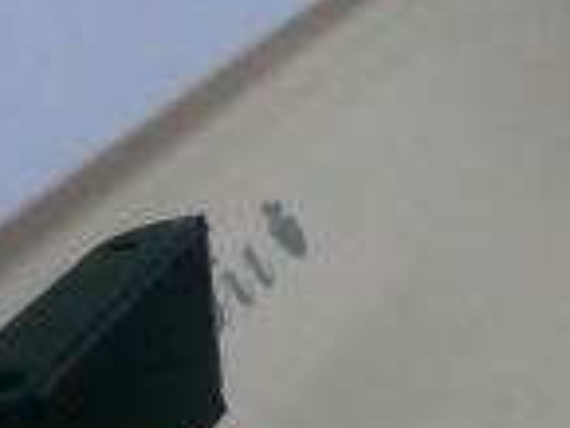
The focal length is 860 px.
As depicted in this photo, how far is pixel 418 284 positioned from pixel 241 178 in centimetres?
6.0

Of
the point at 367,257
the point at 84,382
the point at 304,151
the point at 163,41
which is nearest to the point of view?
the point at 84,382

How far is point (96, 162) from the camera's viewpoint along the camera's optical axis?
24.2 cm

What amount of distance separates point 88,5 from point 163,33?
0.027 m

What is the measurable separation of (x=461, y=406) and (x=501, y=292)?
3.7 cm

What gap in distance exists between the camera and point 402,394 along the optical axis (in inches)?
8.35

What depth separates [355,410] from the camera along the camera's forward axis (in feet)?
0.686

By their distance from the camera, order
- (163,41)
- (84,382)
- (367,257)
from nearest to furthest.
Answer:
(84,382) → (367,257) → (163,41)

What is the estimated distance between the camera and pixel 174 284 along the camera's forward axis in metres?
0.090

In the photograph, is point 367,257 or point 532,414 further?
point 367,257

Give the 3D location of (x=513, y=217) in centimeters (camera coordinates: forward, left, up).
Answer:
(24.7, -6.8, -0.1)

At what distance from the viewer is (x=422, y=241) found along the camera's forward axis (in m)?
0.241

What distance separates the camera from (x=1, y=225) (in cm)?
22.9

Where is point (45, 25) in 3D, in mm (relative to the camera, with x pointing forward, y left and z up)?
(297, 74, 61)

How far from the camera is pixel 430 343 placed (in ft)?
0.725

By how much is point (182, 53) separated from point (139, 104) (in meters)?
0.026

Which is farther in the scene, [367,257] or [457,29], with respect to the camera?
[457,29]

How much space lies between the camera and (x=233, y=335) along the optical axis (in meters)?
0.221

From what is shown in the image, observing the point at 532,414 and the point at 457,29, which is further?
the point at 457,29

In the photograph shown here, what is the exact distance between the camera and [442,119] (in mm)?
271

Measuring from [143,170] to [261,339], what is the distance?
6.2 cm

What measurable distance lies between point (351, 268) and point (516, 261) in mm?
47

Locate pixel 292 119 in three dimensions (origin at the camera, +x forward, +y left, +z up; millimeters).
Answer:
(267, -4, 29)
